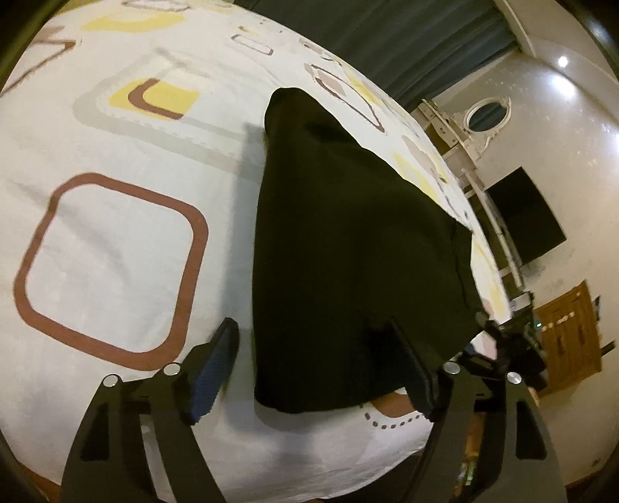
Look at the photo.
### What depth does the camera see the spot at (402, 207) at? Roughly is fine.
0.18 m

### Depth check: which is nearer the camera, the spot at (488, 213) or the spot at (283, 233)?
the spot at (283, 233)

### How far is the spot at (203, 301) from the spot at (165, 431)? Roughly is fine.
0.07 m

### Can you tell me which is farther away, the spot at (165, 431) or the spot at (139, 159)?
the spot at (139, 159)

